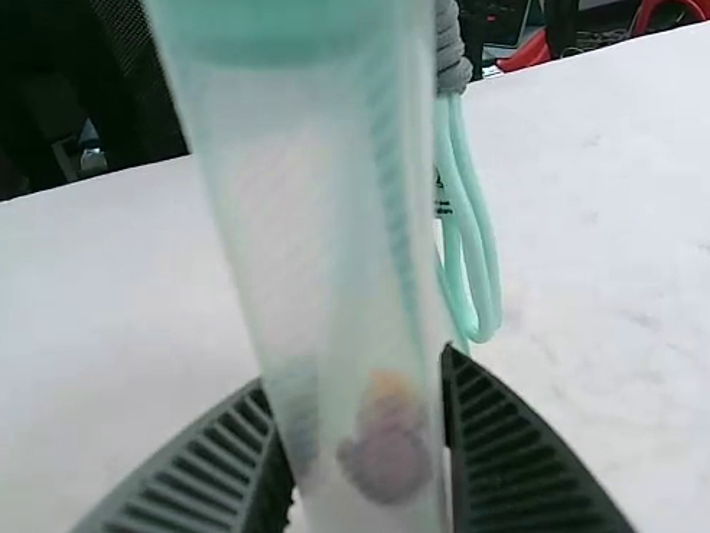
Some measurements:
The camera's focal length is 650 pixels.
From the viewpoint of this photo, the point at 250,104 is 8.1 cm away.
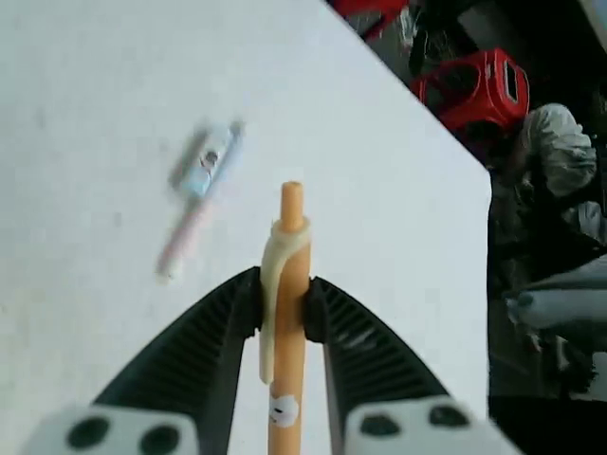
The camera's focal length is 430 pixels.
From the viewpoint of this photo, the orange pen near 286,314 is 13.0 cm away.
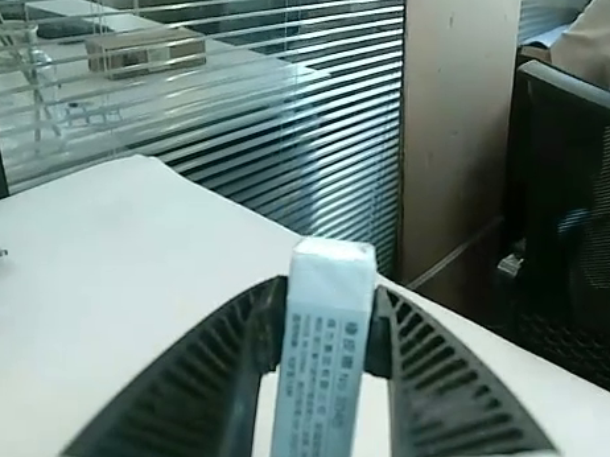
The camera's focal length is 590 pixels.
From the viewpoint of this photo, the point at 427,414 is 9.5 cm away.
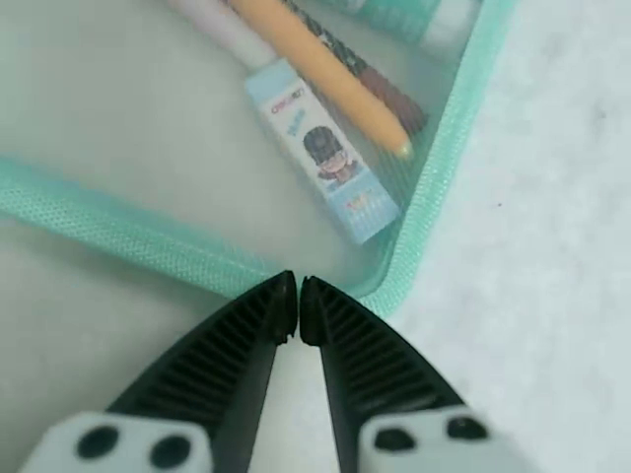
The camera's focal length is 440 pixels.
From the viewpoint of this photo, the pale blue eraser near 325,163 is 14.4 cm away.
